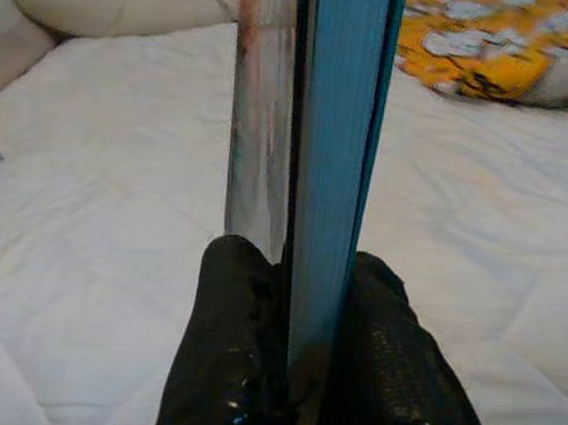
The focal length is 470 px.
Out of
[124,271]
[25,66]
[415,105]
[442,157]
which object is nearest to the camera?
[124,271]

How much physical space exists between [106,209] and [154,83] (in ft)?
1.373

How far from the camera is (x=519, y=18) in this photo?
101.8 centimetres

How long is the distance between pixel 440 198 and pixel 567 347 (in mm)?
186

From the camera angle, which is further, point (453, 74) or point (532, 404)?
point (453, 74)

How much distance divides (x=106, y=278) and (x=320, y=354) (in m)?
0.372

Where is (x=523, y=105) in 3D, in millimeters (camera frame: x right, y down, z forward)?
(326, -146, 658)

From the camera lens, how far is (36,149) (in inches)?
24.88

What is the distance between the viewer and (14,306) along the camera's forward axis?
37.6 cm

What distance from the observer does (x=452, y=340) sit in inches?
13.78

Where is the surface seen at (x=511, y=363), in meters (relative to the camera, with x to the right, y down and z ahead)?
(0.162, 0.109, 0.340)

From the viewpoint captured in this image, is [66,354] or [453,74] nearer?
[66,354]

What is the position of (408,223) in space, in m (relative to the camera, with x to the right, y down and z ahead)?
(0.119, 0.011, 0.457)

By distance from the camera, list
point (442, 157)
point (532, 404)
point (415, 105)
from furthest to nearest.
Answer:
point (415, 105)
point (442, 157)
point (532, 404)

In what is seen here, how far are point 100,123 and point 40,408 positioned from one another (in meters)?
0.487

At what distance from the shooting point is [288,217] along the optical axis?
0.064 metres

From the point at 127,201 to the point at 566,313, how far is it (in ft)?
1.388

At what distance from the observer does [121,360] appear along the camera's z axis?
33.7cm

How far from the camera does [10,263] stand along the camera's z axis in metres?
0.419

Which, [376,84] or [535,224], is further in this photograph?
[535,224]

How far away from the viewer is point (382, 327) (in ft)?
0.215

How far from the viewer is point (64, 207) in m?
0.501

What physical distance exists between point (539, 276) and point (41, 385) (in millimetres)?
396
